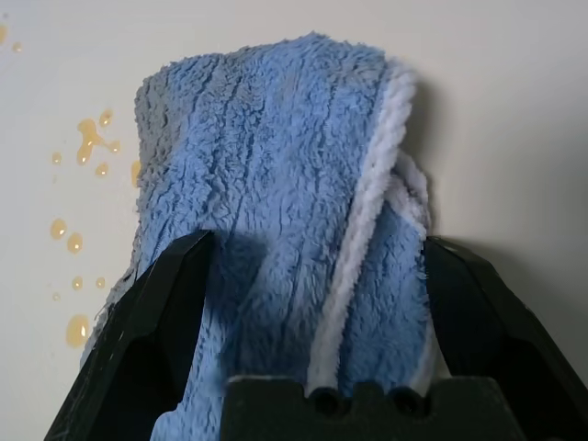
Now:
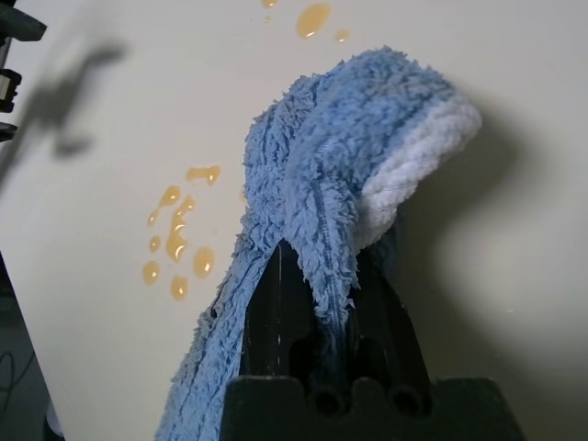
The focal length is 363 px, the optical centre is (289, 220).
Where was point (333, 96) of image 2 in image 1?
moved
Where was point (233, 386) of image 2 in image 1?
on the gripper
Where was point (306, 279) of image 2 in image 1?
moved
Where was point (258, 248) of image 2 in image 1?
moved
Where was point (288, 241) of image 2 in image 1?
moved
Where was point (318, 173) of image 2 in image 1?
moved
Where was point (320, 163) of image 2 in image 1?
moved
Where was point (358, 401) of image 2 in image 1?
on the gripper
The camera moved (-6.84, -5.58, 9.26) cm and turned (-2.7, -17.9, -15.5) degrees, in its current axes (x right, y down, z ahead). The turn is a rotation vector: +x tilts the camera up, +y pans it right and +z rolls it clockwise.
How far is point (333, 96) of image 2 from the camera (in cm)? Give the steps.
Match in image 1: it moved, so can't triangulate
Depth ≈ 9.4 cm
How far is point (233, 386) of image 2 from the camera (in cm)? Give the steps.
Match in image 1: it moves with the camera, so can't triangulate
Depth ≈ 6.3 cm
